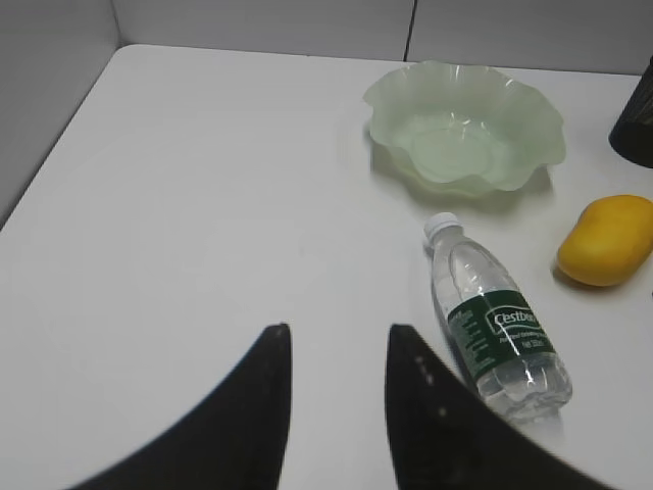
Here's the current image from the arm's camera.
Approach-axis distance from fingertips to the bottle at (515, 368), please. 0.185 metres along the approach axis.
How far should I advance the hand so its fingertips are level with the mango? It's 0.286 metres.
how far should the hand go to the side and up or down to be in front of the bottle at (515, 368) 0.125 metres to the right and 0.140 metres down, then it's aligned.
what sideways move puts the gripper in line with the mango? That's 0.229 metres to the right.
